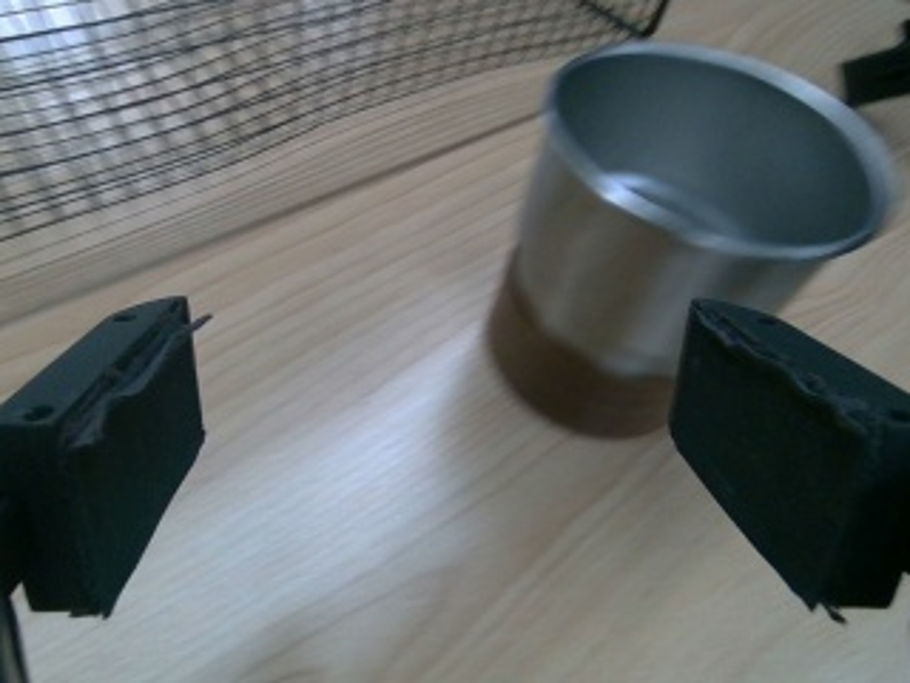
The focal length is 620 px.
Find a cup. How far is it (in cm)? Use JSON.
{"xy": [675, 226], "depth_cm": 12.0}
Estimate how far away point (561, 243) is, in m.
0.142
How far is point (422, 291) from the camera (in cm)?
21.4
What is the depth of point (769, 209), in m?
0.166
